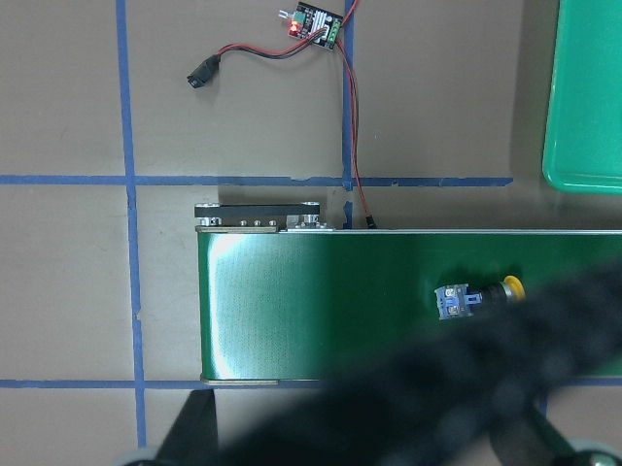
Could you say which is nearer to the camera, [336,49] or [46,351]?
[336,49]

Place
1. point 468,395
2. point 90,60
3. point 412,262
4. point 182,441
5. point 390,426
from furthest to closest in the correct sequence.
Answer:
point 90,60
point 412,262
point 468,395
point 390,426
point 182,441

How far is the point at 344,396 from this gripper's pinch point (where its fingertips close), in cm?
1.8

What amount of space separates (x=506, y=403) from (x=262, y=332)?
0.333m

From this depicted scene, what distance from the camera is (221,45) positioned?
1.569 feet

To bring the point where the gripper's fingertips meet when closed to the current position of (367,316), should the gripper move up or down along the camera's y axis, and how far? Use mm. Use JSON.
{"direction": "down", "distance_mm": 24}

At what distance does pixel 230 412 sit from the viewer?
0.535 meters

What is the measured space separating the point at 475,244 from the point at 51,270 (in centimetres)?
46.3

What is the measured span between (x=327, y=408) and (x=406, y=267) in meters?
0.288

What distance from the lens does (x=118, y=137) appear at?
19.33 inches

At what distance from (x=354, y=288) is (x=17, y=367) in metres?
0.407

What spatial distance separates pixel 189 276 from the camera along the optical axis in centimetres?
51.3

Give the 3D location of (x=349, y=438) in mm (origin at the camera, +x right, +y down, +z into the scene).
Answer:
(13, 72, 159)

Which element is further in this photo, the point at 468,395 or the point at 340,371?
the point at 340,371

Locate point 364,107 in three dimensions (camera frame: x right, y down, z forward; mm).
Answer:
(56, -139, 490)

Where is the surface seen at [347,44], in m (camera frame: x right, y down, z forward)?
(0.036, -0.203, 0.480)

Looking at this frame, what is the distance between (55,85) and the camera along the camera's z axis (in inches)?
18.99

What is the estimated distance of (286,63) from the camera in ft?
1.582

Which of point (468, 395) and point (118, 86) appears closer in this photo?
point (468, 395)

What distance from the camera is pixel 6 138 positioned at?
0.489 meters

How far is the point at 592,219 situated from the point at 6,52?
2.195ft

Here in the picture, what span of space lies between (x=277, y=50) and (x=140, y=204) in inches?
8.84

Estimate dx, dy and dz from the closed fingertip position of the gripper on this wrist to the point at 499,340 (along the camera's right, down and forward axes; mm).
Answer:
(80, -5, 65)

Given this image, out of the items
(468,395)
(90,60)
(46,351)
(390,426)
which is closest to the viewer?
(390,426)

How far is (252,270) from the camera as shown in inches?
17.33

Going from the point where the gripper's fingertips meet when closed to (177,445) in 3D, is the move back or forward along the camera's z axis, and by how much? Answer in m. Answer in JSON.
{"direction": "back", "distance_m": 0.048}

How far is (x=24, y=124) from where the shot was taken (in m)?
0.488
